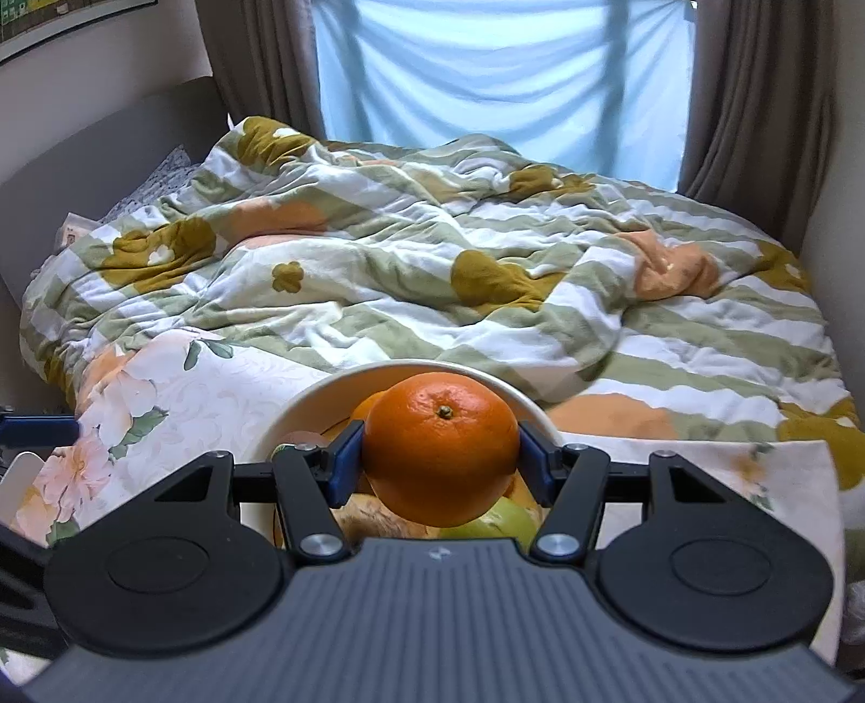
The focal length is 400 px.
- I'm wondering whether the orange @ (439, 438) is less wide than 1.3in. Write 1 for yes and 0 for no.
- 0
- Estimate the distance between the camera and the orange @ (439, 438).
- About 4.3in
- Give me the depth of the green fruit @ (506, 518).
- About 6.4in
